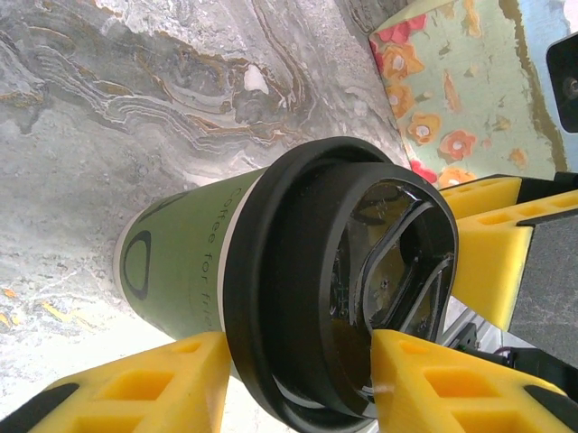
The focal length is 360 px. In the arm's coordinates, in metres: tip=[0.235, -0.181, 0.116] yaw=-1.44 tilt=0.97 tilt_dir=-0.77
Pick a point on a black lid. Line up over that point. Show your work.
Black lid: at (361, 271)
Spot straight below the gripper: (298, 350)
Error right in the image ≈ 0.013 m
Error up in the image ≈ 0.021 m
Image right, in the arm's axes = (cos(yaw), sin(yaw)) = (cos(-1.44), sin(-1.44)) = (0.130, -0.991)
Image up, in the arm's axes = (-sin(yaw), cos(yaw)) = (0.991, 0.130)
Move = error right × image right + error up × image up = 0.013 × (0.130, -0.991) + 0.021 × (0.991, 0.130) = (0.023, -0.010) m
Goal = tip + move = (0.235, -0.181) + (0.023, -0.010) = (0.258, -0.191) m
Distance to move = √(0.023² + (-0.010)²) = 0.025 m
Lined up before the move (within 0.02 m)? 0.025 ≥ 0.02, so no
